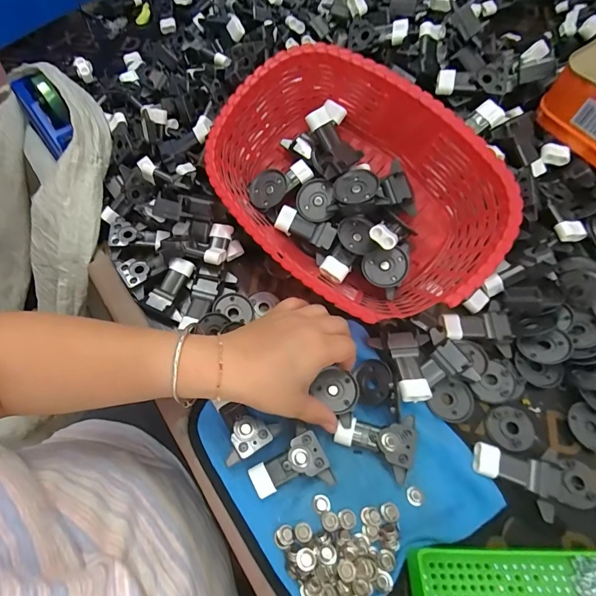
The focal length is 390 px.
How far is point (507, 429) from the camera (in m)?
0.349
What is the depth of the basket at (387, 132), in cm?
39.2
